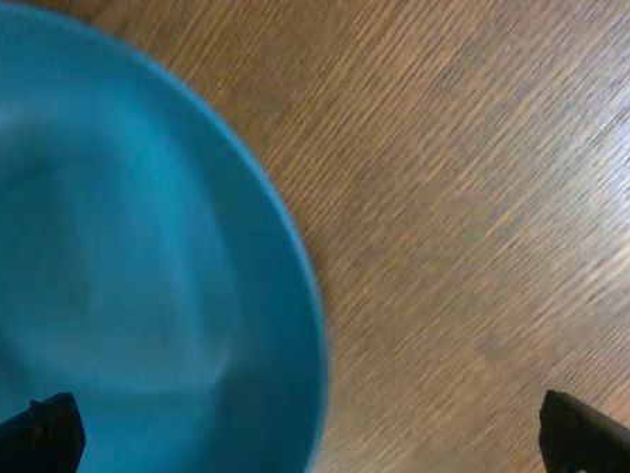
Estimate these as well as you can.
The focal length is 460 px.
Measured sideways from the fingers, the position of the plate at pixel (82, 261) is 0.089 metres left.
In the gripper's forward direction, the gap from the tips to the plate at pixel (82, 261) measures 0.094 metres.
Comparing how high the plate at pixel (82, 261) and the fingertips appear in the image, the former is higher.
